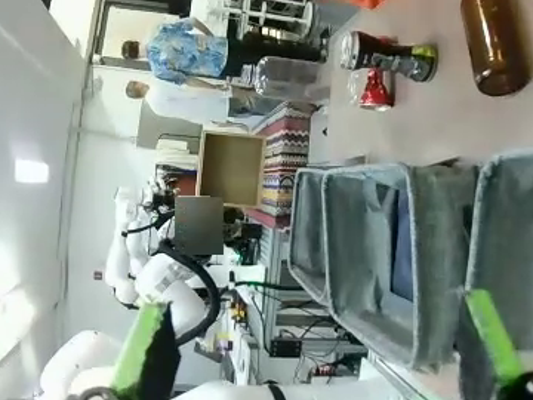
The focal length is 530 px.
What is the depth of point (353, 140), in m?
1.047
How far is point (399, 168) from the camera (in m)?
0.545
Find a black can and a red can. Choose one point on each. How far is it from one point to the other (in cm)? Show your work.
Black can: pixel (388, 55), depth ≈ 69.4 cm
Red can: pixel (372, 89), depth ≈ 86.5 cm
Gap in the image plane ≈ 2.5 cm
Depth gap = 86.5 − 69.4 = 17.1 cm
Total distance = √(gap in the image plane² + depth gap²) = √(2.5² + 17.1²) = 17.3 cm
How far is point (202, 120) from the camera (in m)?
4.843
